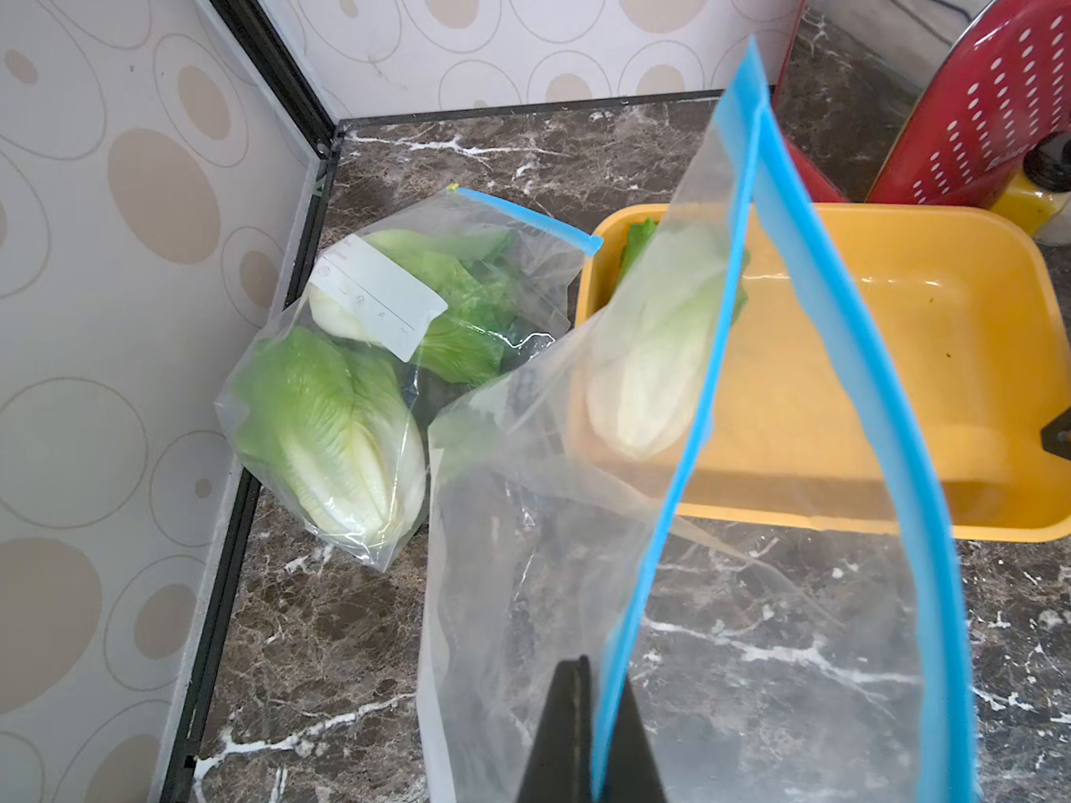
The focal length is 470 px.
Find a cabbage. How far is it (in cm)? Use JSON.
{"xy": [327, 440], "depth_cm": 35.0}
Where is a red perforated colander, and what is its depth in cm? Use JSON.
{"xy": [1038, 62], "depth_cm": 31.9}
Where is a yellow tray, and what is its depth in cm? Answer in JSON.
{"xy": [945, 267], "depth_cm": 40.3}
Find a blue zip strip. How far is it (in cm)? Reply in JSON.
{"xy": [585, 240], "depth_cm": 37.8}
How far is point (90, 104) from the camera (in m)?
0.364
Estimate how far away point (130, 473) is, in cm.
38.7
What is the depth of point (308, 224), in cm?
57.5
